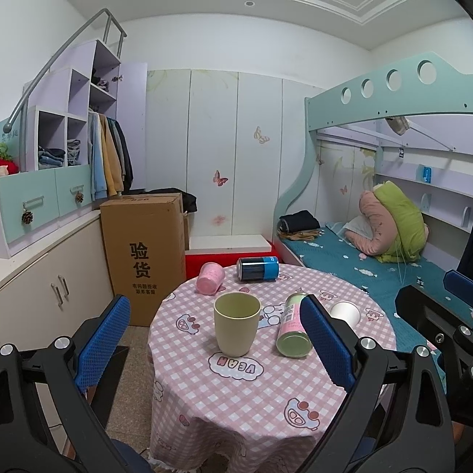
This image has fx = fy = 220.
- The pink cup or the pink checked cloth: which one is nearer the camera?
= pink checked cloth
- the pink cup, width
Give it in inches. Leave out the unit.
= 2.3
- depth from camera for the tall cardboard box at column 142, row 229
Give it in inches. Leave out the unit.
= 45.2
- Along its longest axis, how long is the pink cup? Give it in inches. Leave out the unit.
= 3.4
